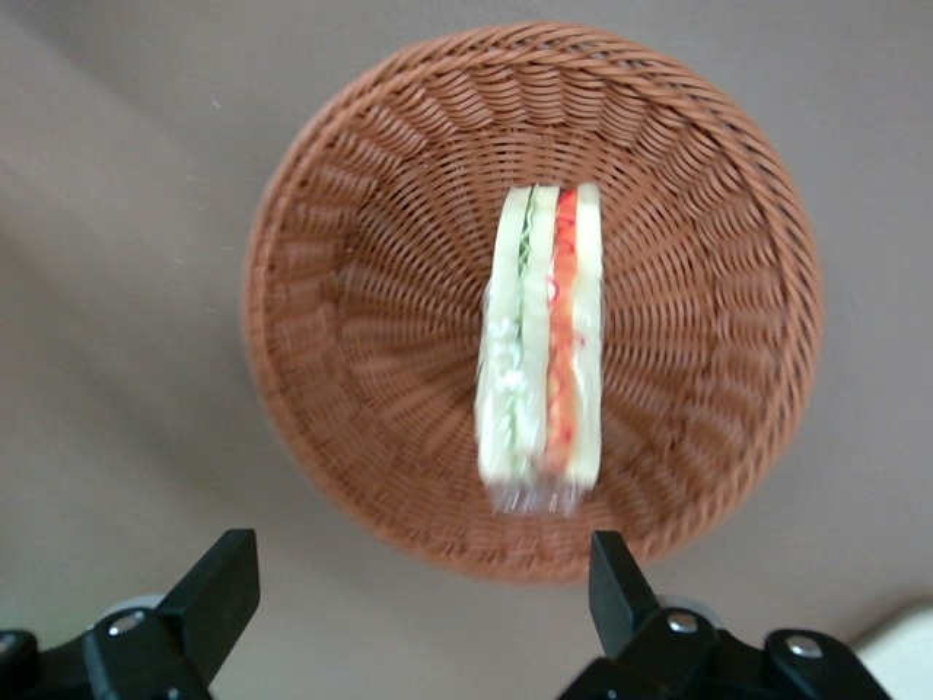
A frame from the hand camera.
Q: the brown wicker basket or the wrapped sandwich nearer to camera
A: the wrapped sandwich
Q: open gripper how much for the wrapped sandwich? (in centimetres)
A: 5.2 centimetres
